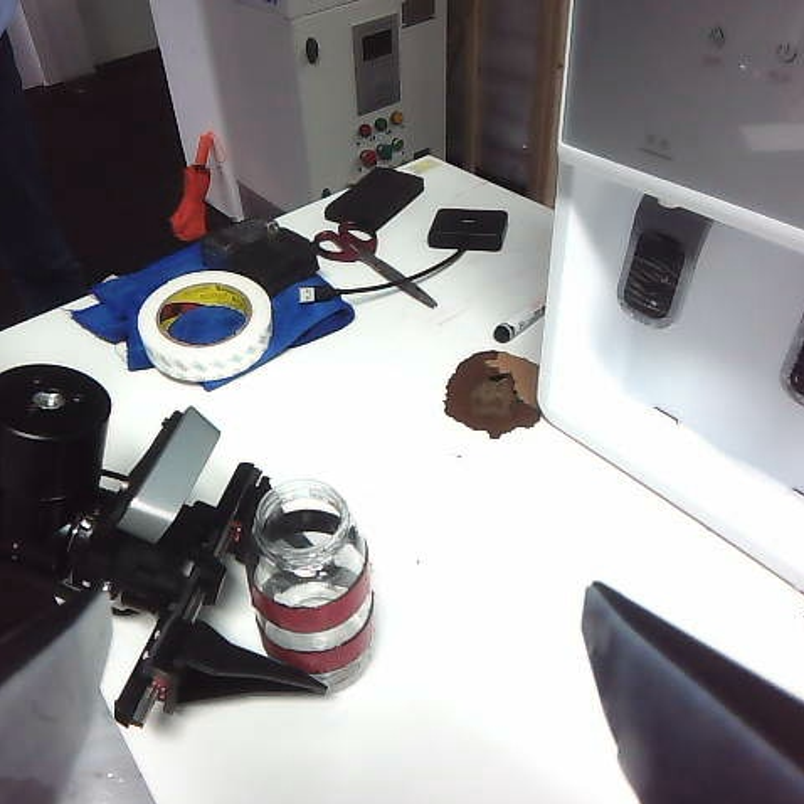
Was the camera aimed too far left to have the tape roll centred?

no

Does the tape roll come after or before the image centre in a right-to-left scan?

after

